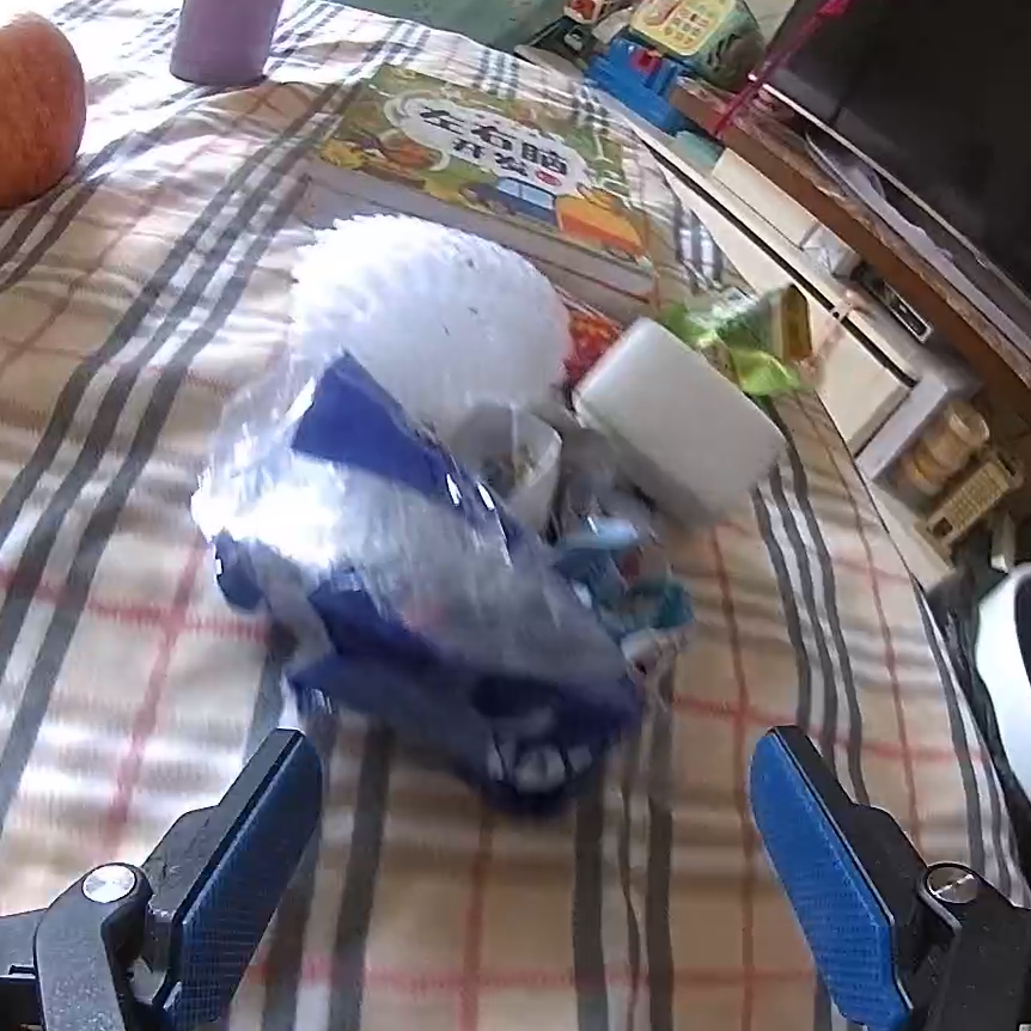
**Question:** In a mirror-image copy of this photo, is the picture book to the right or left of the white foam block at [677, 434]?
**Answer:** right

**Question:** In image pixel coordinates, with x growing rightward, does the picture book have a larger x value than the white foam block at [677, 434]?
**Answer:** no

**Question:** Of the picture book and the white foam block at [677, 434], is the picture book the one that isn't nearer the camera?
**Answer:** yes

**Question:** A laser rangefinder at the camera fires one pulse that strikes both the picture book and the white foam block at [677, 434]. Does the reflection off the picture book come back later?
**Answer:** yes

